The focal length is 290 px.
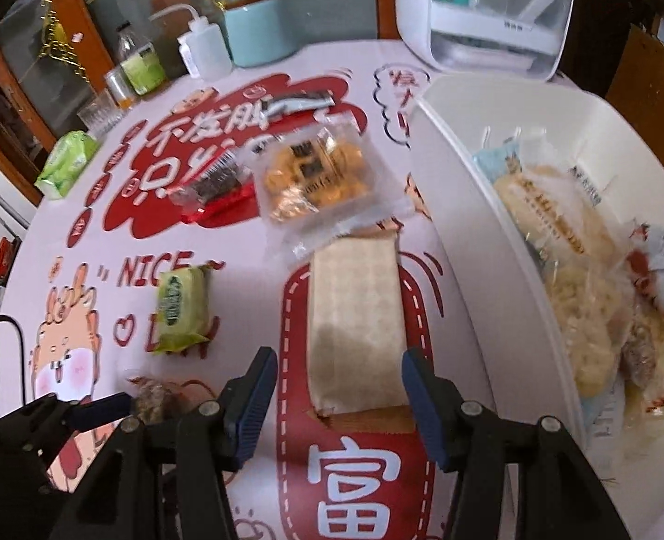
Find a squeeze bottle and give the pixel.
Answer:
(204, 47)

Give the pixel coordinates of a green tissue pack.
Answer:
(67, 163)

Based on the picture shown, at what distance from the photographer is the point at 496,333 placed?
0.127 meters

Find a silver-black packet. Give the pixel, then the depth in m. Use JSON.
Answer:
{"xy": [301, 101], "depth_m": 0.283}

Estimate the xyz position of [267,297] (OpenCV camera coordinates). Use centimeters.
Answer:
(-4.5, 1.9, 19.3)

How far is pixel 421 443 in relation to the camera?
0.139 metres

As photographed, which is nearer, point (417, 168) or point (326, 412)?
point (326, 412)

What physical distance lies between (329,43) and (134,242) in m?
0.475

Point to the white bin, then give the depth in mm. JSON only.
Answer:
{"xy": [455, 191], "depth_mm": 140}

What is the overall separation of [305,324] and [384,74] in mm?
349

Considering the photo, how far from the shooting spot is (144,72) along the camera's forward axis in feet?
1.191

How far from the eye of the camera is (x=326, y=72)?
340 millimetres

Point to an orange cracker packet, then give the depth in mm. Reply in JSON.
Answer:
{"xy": [311, 177], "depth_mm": 188}

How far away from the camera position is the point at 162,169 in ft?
0.934

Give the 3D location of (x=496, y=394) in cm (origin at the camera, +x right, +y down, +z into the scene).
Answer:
(9.7, 7.3, 13.6)

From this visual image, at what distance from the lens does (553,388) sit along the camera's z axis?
75 mm

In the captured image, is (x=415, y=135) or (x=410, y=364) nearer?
(x=410, y=364)

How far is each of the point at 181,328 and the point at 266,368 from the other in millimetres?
103

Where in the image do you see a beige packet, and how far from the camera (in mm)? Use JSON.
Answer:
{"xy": [357, 326], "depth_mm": 161}

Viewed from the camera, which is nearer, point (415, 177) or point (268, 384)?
point (268, 384)

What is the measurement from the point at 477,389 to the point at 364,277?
0.333 ft

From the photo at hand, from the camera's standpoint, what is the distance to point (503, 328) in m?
0.118

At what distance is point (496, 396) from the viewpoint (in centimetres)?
13.6
